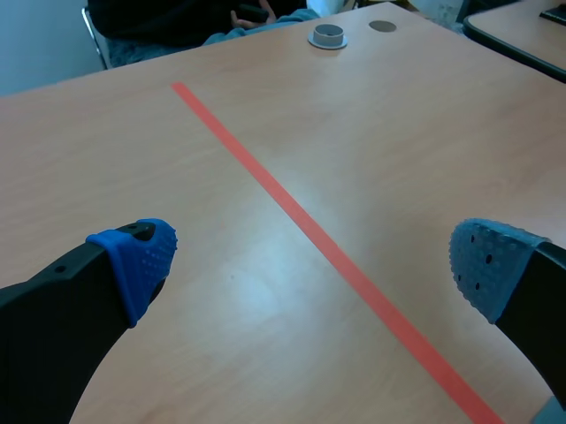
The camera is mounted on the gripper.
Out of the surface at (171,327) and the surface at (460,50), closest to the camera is the surface at (171,327).
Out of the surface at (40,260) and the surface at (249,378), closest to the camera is the surface at (249,378).
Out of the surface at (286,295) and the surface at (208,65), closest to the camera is the surface at (286,295).
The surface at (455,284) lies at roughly 33.8 cm from the camera.
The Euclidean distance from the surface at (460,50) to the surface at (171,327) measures 64.3 cm.
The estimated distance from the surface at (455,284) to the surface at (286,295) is 16.6 cm.
